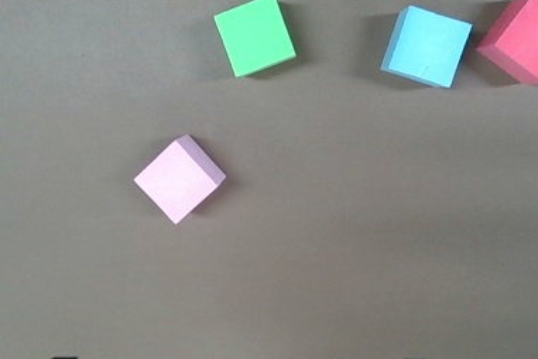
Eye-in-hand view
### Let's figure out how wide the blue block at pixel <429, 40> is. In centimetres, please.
6.6 centimeters

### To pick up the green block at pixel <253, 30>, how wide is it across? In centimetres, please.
5.9 centimeters

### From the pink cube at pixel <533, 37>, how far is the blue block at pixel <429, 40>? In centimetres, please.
9.3 centimeters

